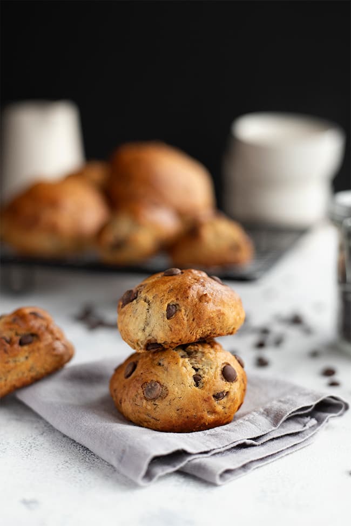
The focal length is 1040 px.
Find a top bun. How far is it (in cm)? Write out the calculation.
Pixel: (178, 311)
Opposite edges: (117, 319), (241, 301)
Size in pixels = sqrt((241 - 117)^2 + (319 - 301)^2) = 125 px
Real size ≈ 6.2 cm
Depth = focal length * real size / size in pixels = 1040 * 6.2 / 125 = 51.6 cm
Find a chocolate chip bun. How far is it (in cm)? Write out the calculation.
Pixel: (180, 387)
Opposite edges: (110, 393), (245, 382)
Size in pixels = sqrt((245 - 110)^2 + (393 - 382)^2) = 135 px
Real size ≈ 6.7 cm
Depth = focal length * real size / size in pixels = 1040 * 6.7 / 135 = 51.6 cm
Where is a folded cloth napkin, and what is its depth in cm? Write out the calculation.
Pixel: (192, 453)
Opposite edges: (17, 394), (341, 413)
Size in pixels = sqrt((341 - 17)^2 + (413 - 394)^2) = 325 px
Real size ≈ 16.2 cm
Depth = focal length * real size / size in pixels = 1040 * 16.2 / 325 = 51.8 cm
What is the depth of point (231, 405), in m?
0.520
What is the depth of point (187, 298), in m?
0.513
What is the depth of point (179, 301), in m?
0.513
